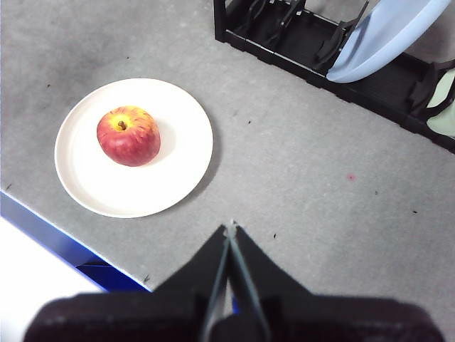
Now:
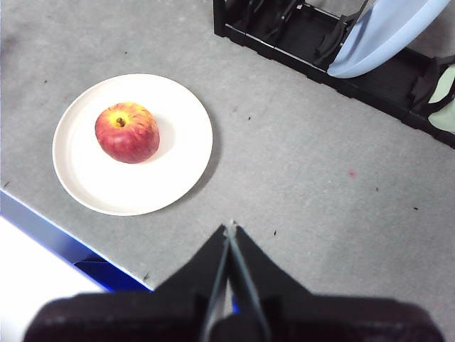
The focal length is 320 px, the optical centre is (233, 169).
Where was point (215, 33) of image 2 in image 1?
[216, 38]
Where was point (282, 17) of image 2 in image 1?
[282, 23]
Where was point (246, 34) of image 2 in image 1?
[246, 40]
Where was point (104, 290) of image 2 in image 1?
[104, 290]
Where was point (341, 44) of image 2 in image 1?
[340, 49]
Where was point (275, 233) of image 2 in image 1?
[275, 236]
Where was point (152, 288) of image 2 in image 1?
[152, 290]
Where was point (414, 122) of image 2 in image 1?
[413, 127]
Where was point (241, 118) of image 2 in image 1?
[241, 122]
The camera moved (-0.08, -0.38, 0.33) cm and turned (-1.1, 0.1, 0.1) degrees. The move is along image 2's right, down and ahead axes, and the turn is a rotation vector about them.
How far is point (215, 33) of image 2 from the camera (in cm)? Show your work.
Match in image 1: (216, 38)
Lens distortion: small
Corrected for the turn = (216, 38) rotated by (1.1, -0.1, -0.1) degrees = (215, 31)
Shift in y = 31 - 33 = -2 px, too small to triangulate
Depth by eye: about 50.5 cm
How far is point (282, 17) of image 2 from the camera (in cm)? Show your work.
Match in image 1: (282, 23)
Lens distortion: small
Corrected for the turn = (282, 23) rotated by (1.1, -0.1, -0.1) degrees = (282, 15)
Shift in y = 15 - 17 = -2 px, too small to triangulate
Depth by eye: about 43.4 cm
